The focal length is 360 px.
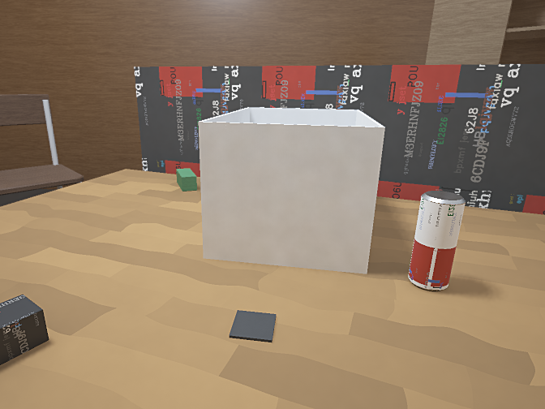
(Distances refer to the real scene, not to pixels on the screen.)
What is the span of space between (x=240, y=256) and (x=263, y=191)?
0.387 ft

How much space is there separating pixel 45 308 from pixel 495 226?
819 millimetres

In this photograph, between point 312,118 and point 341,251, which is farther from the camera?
point 312,118

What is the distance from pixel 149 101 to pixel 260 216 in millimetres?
843

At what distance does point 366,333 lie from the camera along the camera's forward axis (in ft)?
1.39

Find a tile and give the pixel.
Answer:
(253, 326)

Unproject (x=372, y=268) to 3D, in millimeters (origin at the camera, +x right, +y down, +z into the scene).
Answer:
(157, 100, 577)

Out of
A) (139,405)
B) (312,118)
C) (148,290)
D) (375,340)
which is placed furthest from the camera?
(312,118)

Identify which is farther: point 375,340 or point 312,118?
point 312,118

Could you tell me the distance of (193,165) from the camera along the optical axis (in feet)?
4.00

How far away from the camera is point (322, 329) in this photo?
42.6 cm

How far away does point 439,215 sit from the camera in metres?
0.48

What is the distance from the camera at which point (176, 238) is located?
657mm

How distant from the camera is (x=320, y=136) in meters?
0.50

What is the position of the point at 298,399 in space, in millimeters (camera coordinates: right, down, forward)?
(24, 178, 330)

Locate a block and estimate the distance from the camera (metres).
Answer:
(186, 179), 0.942 metres

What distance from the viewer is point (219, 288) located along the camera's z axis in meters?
0.50

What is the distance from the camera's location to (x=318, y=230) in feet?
1.79

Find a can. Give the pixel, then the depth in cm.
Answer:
[435,239], 49.0 cm

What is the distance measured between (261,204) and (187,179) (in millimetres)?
454
